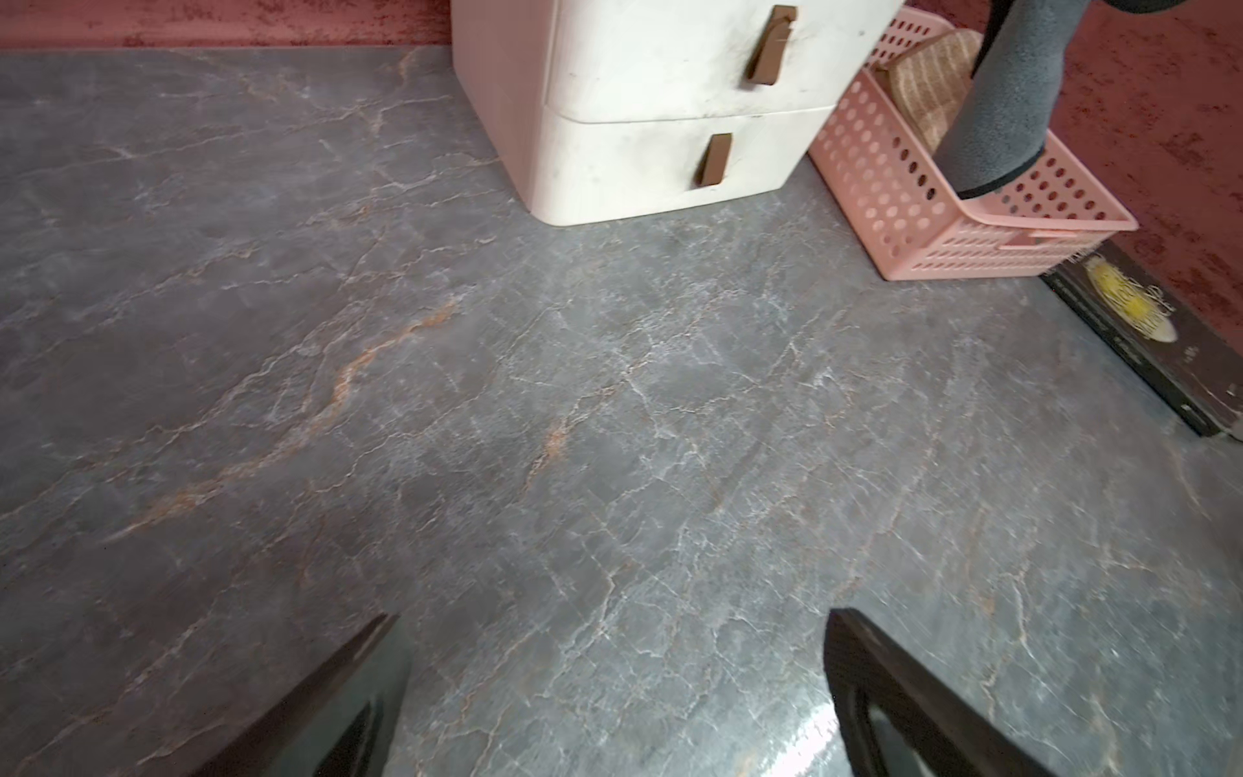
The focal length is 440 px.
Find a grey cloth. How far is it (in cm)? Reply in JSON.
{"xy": [990, 147], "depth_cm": 35.1}
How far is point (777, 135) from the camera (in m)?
0.353
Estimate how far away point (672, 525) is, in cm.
24.1
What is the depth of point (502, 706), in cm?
18.4
